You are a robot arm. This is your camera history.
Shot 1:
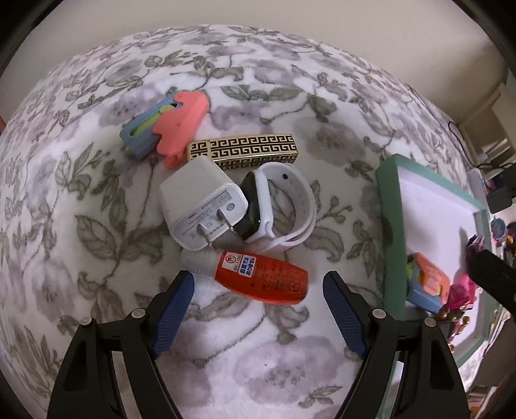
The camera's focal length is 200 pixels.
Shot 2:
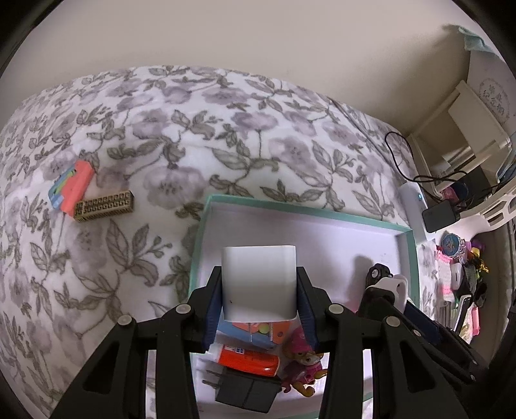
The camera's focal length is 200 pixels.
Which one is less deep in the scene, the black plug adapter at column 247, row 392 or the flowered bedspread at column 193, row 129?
the black plug adapter
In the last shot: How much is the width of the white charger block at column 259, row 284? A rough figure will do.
roughly 4 cm
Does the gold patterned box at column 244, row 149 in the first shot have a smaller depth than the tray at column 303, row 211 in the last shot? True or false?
true
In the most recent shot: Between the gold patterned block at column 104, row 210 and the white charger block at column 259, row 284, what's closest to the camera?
the white charger block
